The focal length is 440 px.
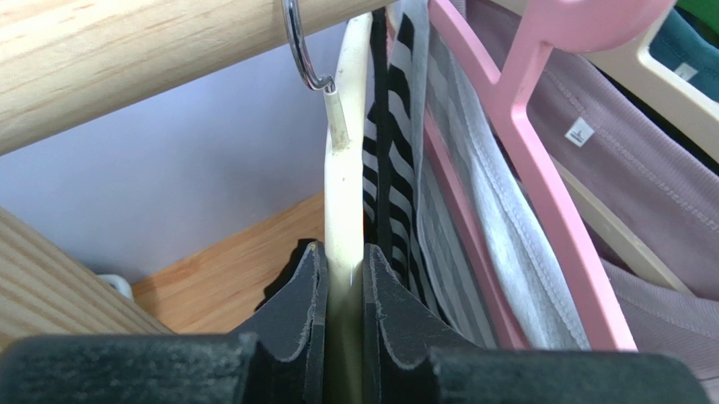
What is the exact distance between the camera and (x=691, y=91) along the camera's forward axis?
0.614ft

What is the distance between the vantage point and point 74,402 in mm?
30

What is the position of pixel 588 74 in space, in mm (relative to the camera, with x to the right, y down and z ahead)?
(117, -65, 224)

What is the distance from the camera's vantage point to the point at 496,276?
243mm

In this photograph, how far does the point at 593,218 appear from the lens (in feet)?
0.90

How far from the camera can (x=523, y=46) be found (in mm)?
165

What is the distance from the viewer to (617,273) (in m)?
0.26

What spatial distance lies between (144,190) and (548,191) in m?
0.48

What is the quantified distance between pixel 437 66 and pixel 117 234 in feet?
1.60

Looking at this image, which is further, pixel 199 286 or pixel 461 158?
pixel 199 286

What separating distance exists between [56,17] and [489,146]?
0.19m

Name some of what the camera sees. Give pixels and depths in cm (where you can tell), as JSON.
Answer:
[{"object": "pink hanger", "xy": [525, 128]}, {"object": "round wooden rail", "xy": [95, 44], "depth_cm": 7.4}, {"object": "metal hook", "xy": [296, 25]}, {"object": "cream plastic hanger", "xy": [342, 176]}]

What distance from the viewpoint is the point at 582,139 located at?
249 millimetres

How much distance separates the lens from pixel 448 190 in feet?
0.86

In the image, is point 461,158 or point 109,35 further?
point 461,158

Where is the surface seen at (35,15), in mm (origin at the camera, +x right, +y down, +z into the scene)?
(-53, -31, 70)

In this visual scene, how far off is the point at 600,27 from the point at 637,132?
0.12 metres

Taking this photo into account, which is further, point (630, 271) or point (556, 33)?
point (630, 271)
